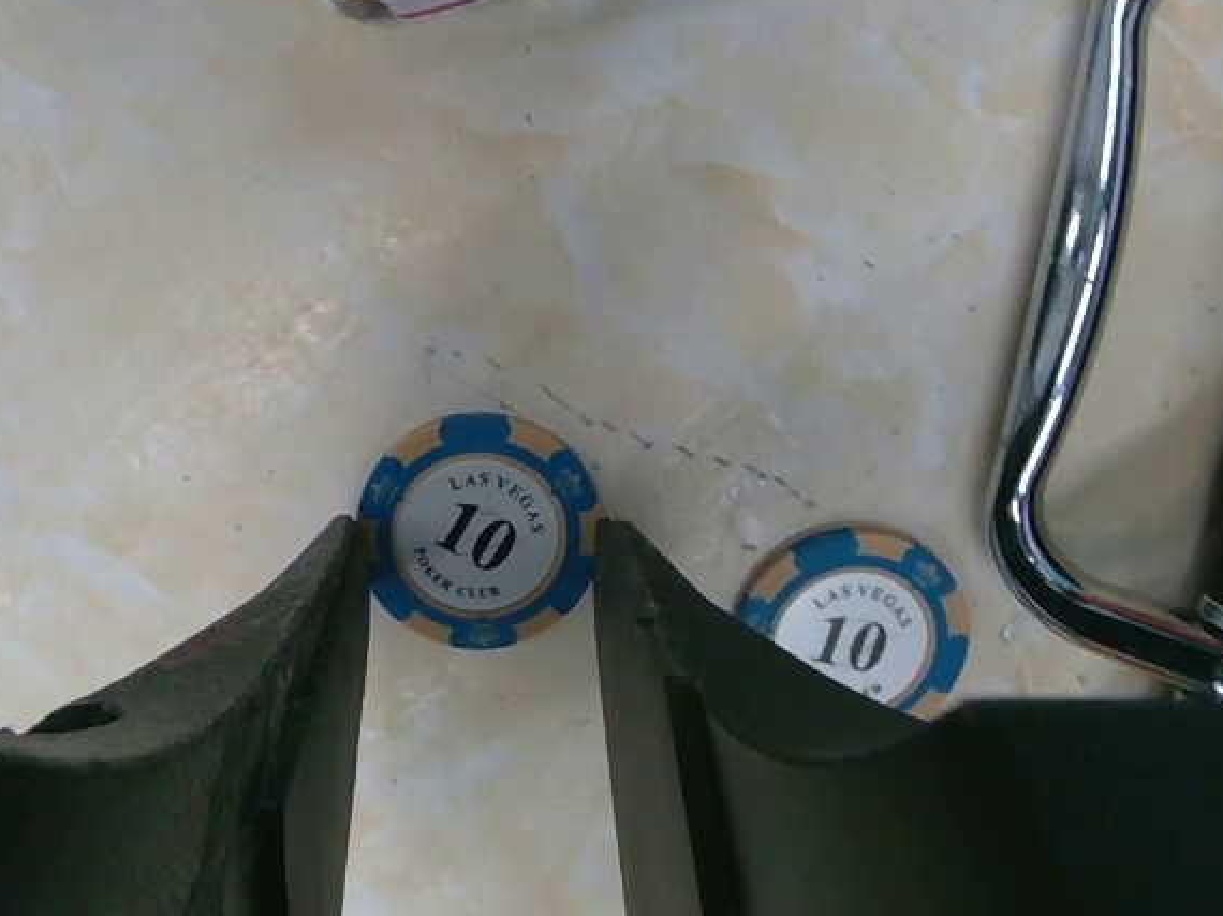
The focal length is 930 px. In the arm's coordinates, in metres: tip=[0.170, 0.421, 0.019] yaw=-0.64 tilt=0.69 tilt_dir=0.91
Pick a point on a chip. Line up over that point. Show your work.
Chip: at (481, 496)
Going straight down, the gripper lands at: (492, 535)
Gap right in the picture ≈ -0.002 m
Gap up in the picture ≈ 0.006 m
Picture right, in the arm's axes = (cos(yaw), sin(yaw)) = (cos(-0.64), sin(-0.64)) = (0.802, -0.597)
Picture up, in the arm's axes = (-sin(yaw), cos(yaw)) = (0.597, 0.802)
Move = gap right × picture right + gap up × picture up = -0.002 × (0.802, -0.597) + 0.006 × (0.597, 0.802) = (0.002, 0.006) m
Goal = tip + move = (0.170, 0.421) + (0.002, 0.006) = (0.172, 0.427) m
Length of the move = √(0.002² + 0.006²) = 0.006 m
Already lined up (within 0.02 m)? 0.006 < 0.02, so yes
